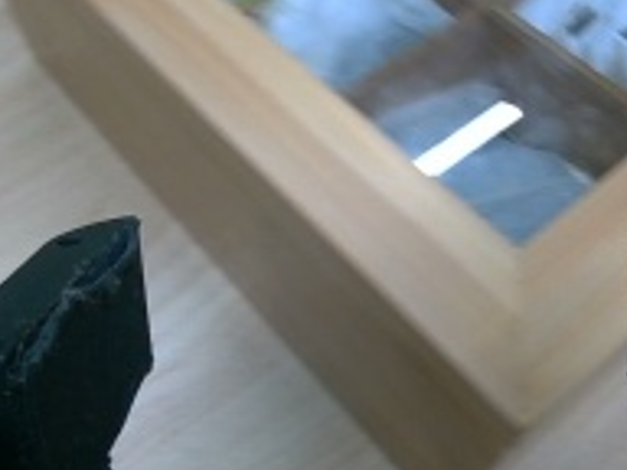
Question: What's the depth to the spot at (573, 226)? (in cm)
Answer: 13.2 cm from the camera.

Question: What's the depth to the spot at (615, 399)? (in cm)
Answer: 19.6 cm from the camera.

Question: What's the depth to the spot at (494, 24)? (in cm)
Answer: 17.7 cm from the camera.

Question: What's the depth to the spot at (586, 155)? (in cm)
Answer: 16.9 cm from the camera.

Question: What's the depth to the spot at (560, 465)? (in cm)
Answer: 18.7 cm from the camera.

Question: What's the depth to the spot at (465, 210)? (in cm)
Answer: 13.4 cm from the camera.

